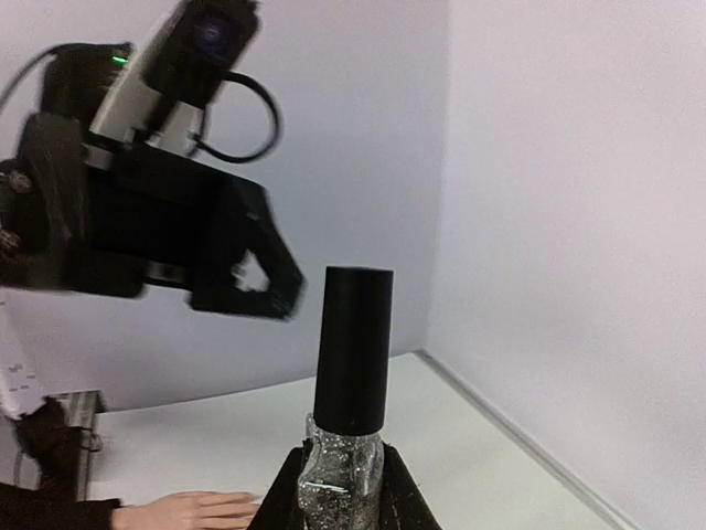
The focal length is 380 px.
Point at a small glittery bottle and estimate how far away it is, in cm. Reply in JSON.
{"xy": [342, 475], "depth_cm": 7.1}
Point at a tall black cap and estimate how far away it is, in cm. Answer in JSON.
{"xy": [354, 353], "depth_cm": 7.8}
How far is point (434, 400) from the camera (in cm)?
70.7
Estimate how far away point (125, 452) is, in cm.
51.6
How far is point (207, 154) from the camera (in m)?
0.571
